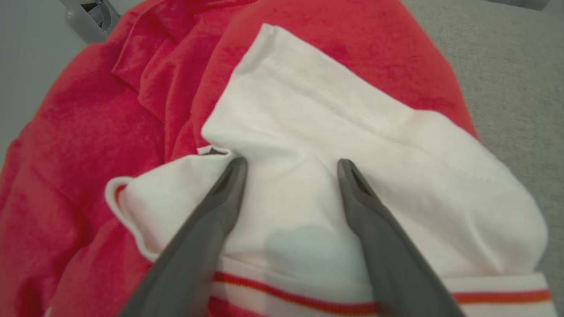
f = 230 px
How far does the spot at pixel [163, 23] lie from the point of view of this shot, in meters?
0.131 m.
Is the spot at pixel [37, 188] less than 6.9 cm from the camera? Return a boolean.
False
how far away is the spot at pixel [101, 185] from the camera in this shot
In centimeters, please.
It's 10.3 cm away.
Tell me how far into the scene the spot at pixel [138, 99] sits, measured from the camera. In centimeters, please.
Roughly 12.2 cm.
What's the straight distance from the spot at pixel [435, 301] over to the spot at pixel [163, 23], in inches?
Looks like 6.9 in.
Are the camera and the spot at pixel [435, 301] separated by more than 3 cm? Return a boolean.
True
